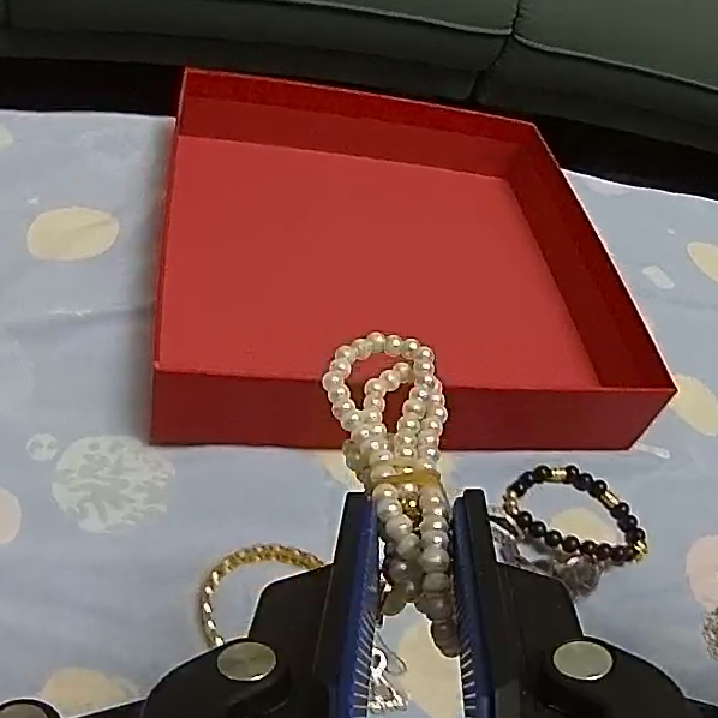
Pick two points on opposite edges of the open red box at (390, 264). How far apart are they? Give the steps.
True size ~ 25.0 cm
Opposite edges: (158, 256), (617, 272)
Size in pixels = sqrt((617 - 158)**2 + (272 - 256)**2) = 459 px
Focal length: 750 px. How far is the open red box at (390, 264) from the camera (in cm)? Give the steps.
Distance = focal length * true size / size in pixels = 750 * 25.0 / 459 = 40.8 cm
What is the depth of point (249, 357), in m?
0.34
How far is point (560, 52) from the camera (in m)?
1.02
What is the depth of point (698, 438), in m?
0.40
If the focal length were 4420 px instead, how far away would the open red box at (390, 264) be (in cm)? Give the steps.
Distance = focal length * true size / size in pixels = 4420 * 25.0 / 459 = 240.7 cm
